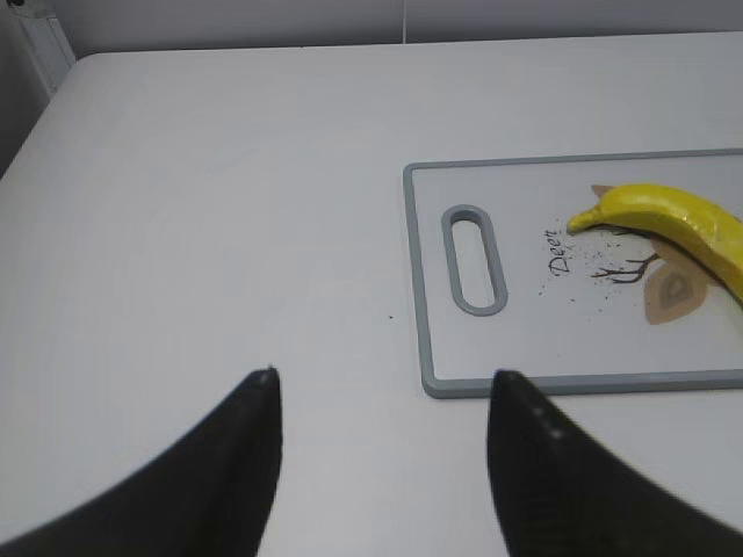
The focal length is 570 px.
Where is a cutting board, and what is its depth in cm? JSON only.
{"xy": [605, 310], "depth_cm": 40.6}
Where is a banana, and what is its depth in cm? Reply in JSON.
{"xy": [671, 214], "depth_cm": 42.5}
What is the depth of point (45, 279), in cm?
45.6
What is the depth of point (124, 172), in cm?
53.9
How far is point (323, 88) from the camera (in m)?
0.61
